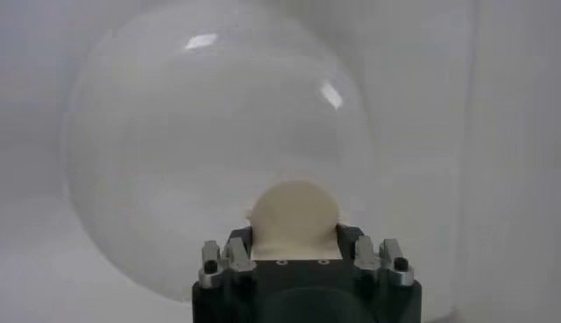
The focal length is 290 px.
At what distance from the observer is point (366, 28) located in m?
0.40

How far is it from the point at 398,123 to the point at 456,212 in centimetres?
15.5

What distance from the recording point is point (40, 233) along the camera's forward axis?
11.49 inches

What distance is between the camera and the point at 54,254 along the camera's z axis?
0.973 feet

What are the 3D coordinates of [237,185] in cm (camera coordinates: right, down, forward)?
(-5.6, 2.5, 35.1)

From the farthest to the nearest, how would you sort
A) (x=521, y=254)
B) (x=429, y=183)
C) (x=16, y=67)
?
(x=429, y=183), (x=521, y=254), (x=16, y=67)

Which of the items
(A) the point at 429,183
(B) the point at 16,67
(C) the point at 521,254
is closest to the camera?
(B) the point at 16,67

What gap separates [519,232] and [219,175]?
1.194ft

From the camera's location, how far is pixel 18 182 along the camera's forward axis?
0.28 metres

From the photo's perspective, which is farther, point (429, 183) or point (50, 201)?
point (429, 183)

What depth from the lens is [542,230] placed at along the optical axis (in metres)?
0.32

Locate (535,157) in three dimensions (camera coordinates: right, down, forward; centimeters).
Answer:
(28.8, -0.8, 33.0)

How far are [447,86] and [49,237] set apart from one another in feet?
1.78

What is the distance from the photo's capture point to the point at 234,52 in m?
0.33

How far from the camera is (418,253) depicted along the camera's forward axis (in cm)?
45.4

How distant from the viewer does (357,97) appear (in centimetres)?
39.8

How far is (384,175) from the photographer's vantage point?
0.42 meters

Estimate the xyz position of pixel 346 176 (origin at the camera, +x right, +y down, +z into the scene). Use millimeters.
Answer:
(86, 16, 400)

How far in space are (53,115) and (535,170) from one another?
524mm

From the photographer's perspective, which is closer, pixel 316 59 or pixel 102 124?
pixel 102 124

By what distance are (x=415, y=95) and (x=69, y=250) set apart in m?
0.48

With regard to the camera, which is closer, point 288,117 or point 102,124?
point 102,124

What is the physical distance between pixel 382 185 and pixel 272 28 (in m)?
0.26
